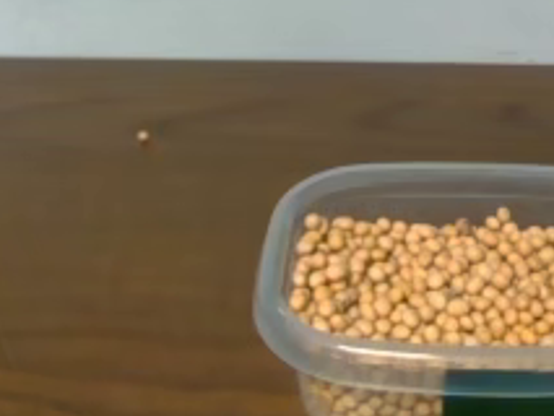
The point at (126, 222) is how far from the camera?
45.4 cm
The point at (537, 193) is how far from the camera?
32.9 cm
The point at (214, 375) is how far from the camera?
35.4 cm
